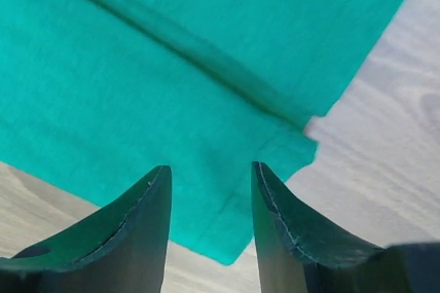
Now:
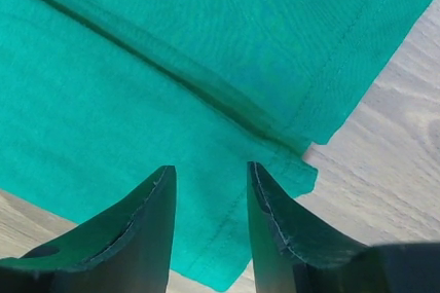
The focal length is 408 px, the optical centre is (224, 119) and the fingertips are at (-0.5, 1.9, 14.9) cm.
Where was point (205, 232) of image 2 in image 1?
[212, 205]
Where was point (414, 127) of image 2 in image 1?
[407, 101]
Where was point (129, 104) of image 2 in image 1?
[141, 82]
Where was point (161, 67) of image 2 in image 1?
[171, 45]
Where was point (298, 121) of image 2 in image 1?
[298, 96]
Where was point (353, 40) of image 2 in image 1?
[348, 17]
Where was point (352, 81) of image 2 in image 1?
[347, 57]
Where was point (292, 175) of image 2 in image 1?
[294, 147]
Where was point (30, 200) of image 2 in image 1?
[45, 179]
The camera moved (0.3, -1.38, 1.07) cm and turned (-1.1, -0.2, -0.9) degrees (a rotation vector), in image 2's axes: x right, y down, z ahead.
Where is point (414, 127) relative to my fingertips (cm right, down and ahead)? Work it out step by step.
Match in image 1: (407, 101)
Lens distortion: small
Corrected for the turn = (407, 101) rotated by (1.1, 0.2, 0.9) degrees = (409, 96)
Disparity in y = 96 - 127 = -31 px
Pixels from centre = 96 - 119 = -23 px
Depth = (focal length * move down - pixels from centre * move ahead) / disparity = (408 * (-1.38) - (-23) * 1.07) / (-31) = (-563.04 - (-24.61)) / (-31) = -538.43 / (-31) = 17.4 cm
Right of the camera = (x - centre x) * depth / focal length = (414 - 224) * 17.4 / 408 = 8.1 cm
Down from the camera = (y - centre y) * depth / focal length = (127 - 119) * 17.4 / 408 = 0.3 cm
Offset = (right, down, depth) - fingertips = (8.1, 0.3, 17.4) - (-0.5, 1.9, 14.9) = (8.6, -1.6, 2.5) cm
Is that point where the fingertips would close? no
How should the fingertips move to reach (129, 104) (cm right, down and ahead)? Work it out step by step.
Match in image 1: (141, 82)
Lens distortion: small
Corrected for the turn = (141, 82) rotated by (1.1, 0.2, 0.9) degrees = (143, 73)
Disparity in y = 73 - 104 = -31 px
Pixels from centre = 73 - 119 = -46 px
Depth = (focal length * move down - pixels from centre * move ahead) / disparity = (408 * (-1.38) - (-46) * 1.07) / (-31) = (-563.04 - (-49.22)) / (-31) = -513.82 / (-31) = 16.6 cm
Right of the camera = (x - centre x) * depth / focal length = (129 - 224) * 16.6 / 408 = -3.9 cm
Down from the camera = (y - centre y) * depth / focal length = (104 - 119) * 16.6 / 408 = -0.6 cm
Offset = (right, down, depth) - fingertips = (-3.9, -0.6, 16.6) - (-0.5, 1.9, 14.9) = (-3.4, -2.5, 1.7) cm
Is that point where the fingertips would close? no
